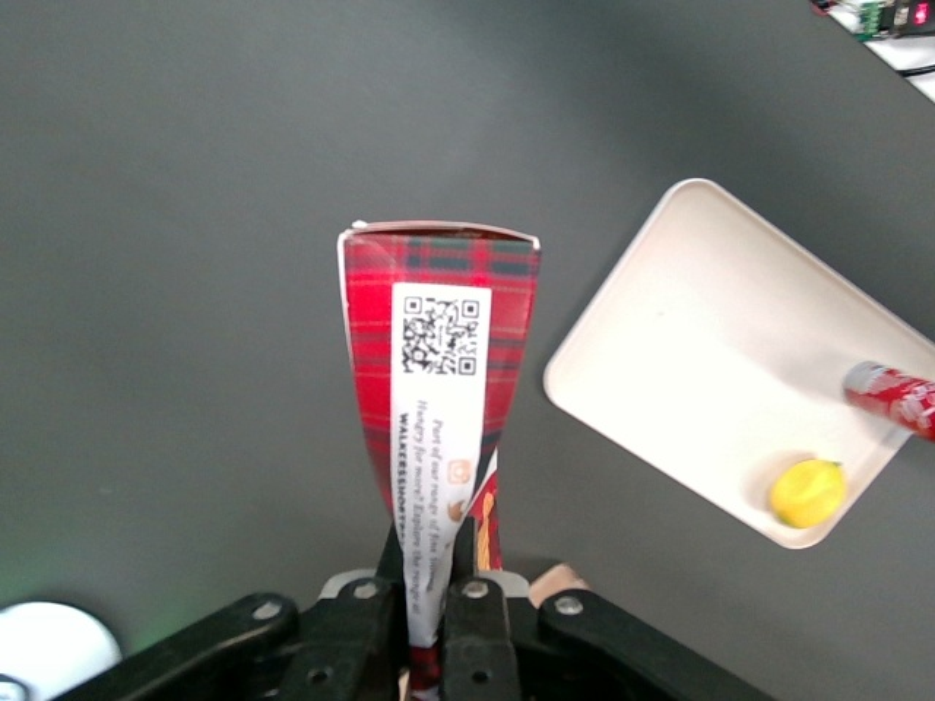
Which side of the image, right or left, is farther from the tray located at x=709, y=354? left
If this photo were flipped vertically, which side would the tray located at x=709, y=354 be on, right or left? right
